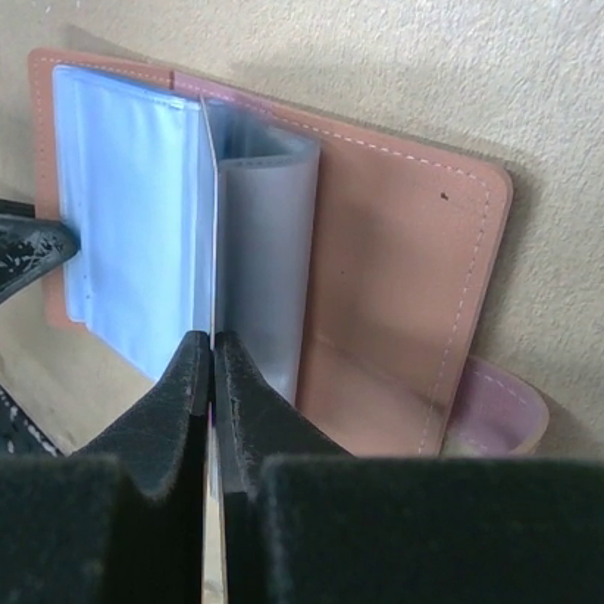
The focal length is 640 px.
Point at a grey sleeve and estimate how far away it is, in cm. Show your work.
Position in the image: (265, 253)
Edge pixels: (218, 254), (310, 251)
Apparent size = √((310 - 218)² + (254 - 251)²) = 92 px
True size ≈ 2.2 cm
Distance from the camera = focal length · true size / apparent size = 640 · 2.2 / 92 = 15.3 cm
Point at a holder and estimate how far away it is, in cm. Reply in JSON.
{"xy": [385, 284], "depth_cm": 14.6}
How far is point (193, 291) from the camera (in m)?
0.176
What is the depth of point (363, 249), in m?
0.148
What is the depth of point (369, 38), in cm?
13.2
